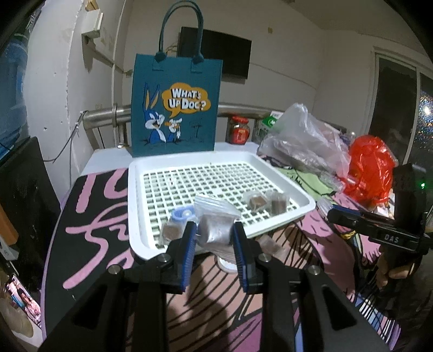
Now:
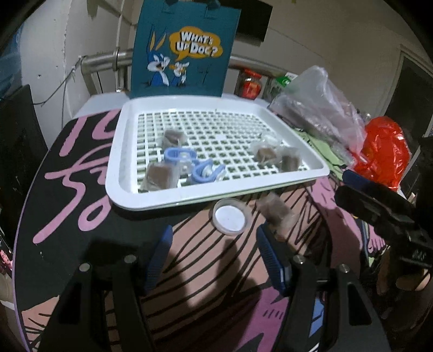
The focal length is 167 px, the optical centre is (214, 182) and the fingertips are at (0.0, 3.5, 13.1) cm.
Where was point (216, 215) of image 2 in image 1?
[220, 259]
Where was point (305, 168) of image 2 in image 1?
[293, 206]
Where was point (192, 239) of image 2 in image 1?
[202, 280]
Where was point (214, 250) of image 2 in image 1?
[221, 287]
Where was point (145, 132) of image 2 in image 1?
[152, 192]
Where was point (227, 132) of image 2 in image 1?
[222, 185]
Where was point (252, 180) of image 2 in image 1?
[247, 227]
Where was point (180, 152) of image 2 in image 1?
[184, 210]
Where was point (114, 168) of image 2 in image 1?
[133, 227]
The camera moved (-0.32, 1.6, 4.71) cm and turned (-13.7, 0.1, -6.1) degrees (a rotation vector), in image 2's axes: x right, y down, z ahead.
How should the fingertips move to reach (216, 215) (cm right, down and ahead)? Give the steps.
In image 1: (220, 259)
Lens distortion: small
With the camera's turn undone = (220, 259) rotated by (13.7, -0.1, 6.1) degrees = (214, 215)
Shift in x = 214 - 216 = -2 px, too small to triangulate
Depth: about 17.2 cm
Right of the camera = (x - centre x) * depth / focal length = (216 - 214) * 17.2 / 167 = 0.2 cm
Down from the camera = (y - centre y) * depth / focal length = (215 - 182) * 17.2 / 167 = 3.4 cm
Offset = (right, down, depth) - fingertips = (0.2, 3.4, 17.2) - (0.0, 3.5, 13.1) = (0.2, -0.1, 4.1) cm
Would the fingertips close on that exact spot? no
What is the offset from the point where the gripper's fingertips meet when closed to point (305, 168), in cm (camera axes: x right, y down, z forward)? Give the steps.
In image 1: (293, 206)
Lens distortion: too large to triangulate
Depth: about 26.2 cm
Right of the camera: about 16.0 cm
Down from the camera: about -2.6 cm
Offset = (right, down, depth) - fingertips = (16.0, -2.6, 26.2) - (0.0, 3.5, 13.1) = (16.0, -6.1, 13.1) cm
Would the fingertips close on that exact spot? no
